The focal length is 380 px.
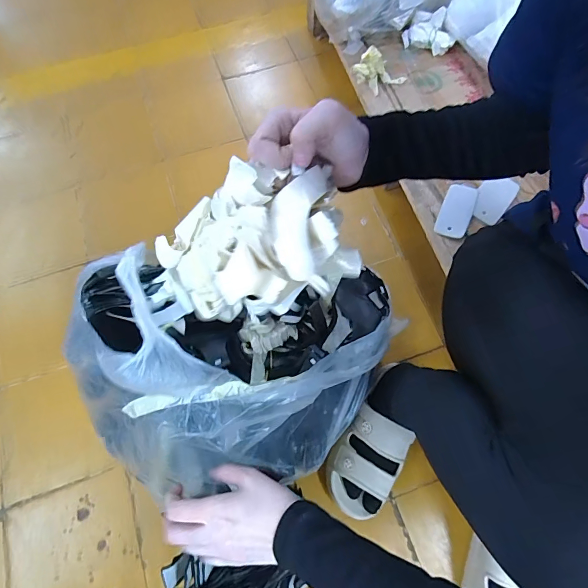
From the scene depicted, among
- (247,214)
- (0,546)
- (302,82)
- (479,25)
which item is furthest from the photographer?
(302,82)

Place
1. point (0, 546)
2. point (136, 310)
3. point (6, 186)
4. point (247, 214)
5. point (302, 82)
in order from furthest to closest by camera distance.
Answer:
point (302, 82) → point (6, 186) → point (0, 546) → point (136, 310) → point (247, 214)

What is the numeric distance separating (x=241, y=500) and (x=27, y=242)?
0.73 meters

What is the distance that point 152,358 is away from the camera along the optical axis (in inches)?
13.21

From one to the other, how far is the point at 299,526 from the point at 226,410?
0.14m

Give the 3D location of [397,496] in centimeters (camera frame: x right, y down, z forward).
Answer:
(16.9, 32.9, 61.2)

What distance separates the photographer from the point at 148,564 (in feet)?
1.89

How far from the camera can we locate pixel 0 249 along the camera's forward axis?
77.7 centimetres

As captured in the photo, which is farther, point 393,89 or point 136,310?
point 393,89

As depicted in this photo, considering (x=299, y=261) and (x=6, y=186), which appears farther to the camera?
(x=6, y=186)

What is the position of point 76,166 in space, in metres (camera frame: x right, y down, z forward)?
(-0.495, -0.289, 0.856)

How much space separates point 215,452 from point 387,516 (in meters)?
0.35

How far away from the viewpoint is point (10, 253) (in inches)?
30.51

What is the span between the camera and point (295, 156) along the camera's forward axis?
28.2 cm

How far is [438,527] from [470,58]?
88.0 cm

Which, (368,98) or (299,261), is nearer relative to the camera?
(299,261)

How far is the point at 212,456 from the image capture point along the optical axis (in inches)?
16.53

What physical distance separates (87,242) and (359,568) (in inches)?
29.76

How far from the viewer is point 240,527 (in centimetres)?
34.0

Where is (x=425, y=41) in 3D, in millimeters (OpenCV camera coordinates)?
(273, -524, 780)

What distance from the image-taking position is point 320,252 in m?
0.30

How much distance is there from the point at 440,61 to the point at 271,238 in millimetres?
732

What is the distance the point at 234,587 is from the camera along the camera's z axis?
407mm
